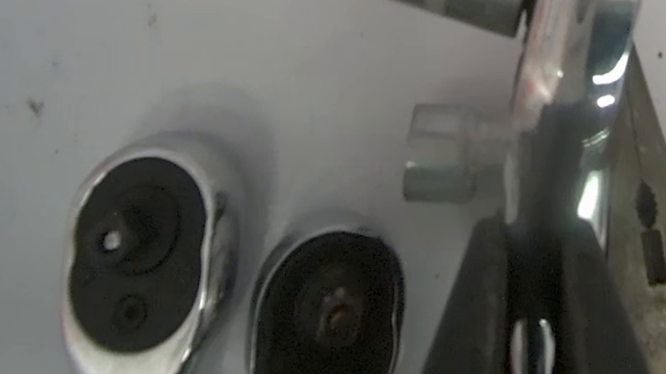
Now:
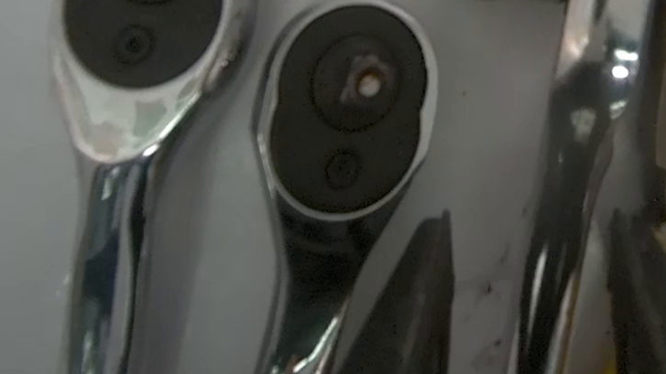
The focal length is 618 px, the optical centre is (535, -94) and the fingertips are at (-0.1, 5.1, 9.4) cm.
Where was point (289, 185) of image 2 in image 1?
out of view
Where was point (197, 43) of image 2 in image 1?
[184, 303]
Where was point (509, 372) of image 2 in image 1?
out of view
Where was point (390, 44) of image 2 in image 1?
[359, 265]
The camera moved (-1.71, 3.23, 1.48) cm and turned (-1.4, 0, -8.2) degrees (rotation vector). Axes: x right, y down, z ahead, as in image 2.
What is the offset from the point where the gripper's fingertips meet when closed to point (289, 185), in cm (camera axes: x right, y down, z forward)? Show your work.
Match in image 1: out of view, so can't triangulate
Depth ~ 9.2 cm
Right of the camera ~ -3.7 cm
Down from the camera ~ 3.9 cm
Offset = (right, down, depth) - fingertips = (-3.7, 3.9, 9.2) - (-0.1, 5.1, 9.4) = (-3.6, -1.2, -0.2) cm
Is that point where the fingertips would close? maybe
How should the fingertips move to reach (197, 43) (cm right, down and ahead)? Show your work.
Match in image 1: (184, 303)
Lens distortion: small, but non-square pixels can throw off triangulation
Depth ~ 9.1 cm
Right of the camera = (x - centre x) * depth / focal length = (197 - 535) * 9.1 / 618 = -5.0 cm
Down from the camera = (y - centre y) * depth / focal length = (43 - (-94)) * 9.1 / 618 = 2.0 cm
Offset = (right, down, depth) - fingertips = (-5.0, 2.0, 9.1) - (-0.1, 5.1, 9.4) = (-4.9, -3.1, -0.3) cm
Is that point where the fingertips would close? no
